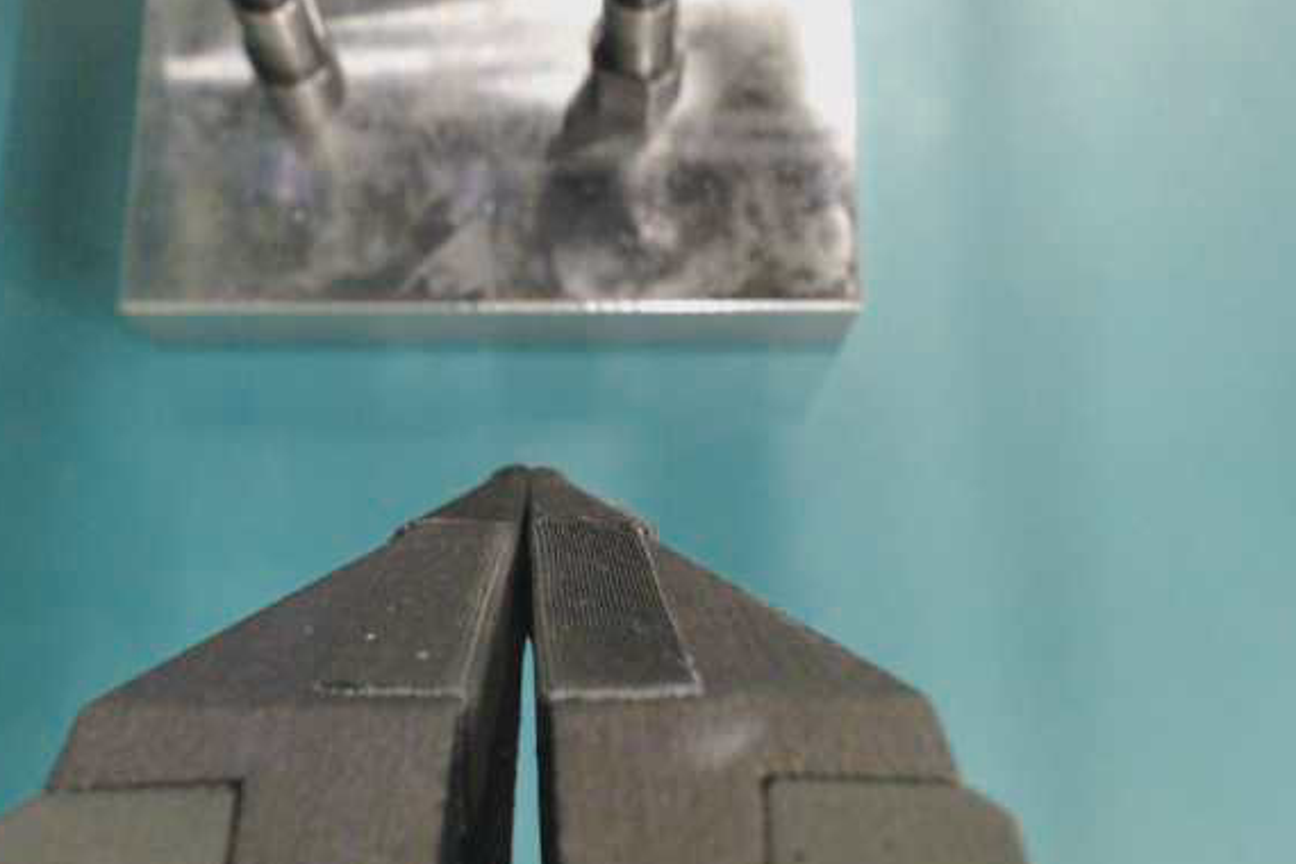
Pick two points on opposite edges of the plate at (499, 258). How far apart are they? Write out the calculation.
Real size ≈ 15.1 cm
Edge pixels: (135, 128), (853, 128)
Size in pixels = 853 - 135 = 718 px
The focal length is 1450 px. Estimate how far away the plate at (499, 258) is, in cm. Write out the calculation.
Distance = focal length × real size / size in pixels = 1450 × 15.1 / 718 = 30.5 cm
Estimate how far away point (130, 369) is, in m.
0.317
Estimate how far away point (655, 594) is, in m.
0.109
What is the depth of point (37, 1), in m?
0.341
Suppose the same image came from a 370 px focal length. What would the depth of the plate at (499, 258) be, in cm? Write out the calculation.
Distance = focal length × real size / size in pixels = 370 × 15.1 / 718 = 7.8 cm
